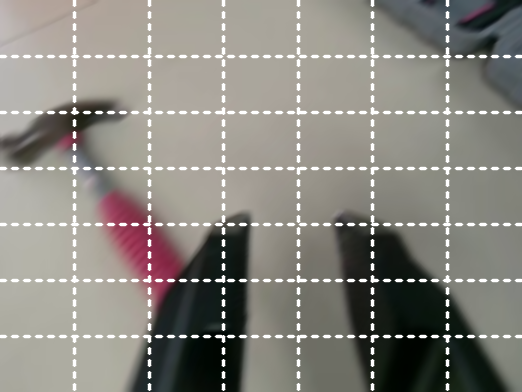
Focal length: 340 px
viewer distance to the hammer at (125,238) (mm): 167
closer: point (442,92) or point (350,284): point (350,284)
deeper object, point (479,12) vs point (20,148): point (479,12)
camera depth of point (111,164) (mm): 204
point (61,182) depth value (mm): 195
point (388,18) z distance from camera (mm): 253
